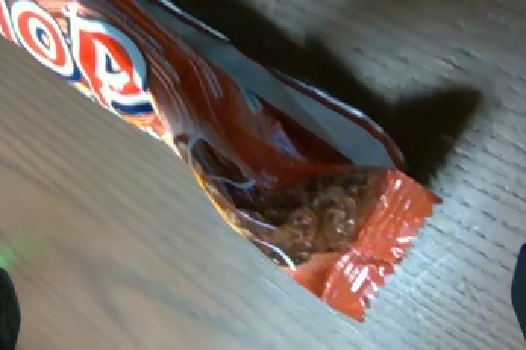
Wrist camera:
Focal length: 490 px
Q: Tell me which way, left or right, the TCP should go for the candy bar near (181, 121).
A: left
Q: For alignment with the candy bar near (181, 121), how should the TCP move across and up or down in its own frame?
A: left by 1.7 cm / up by 2.0 cm
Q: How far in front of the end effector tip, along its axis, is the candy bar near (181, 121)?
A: 3.7 cm
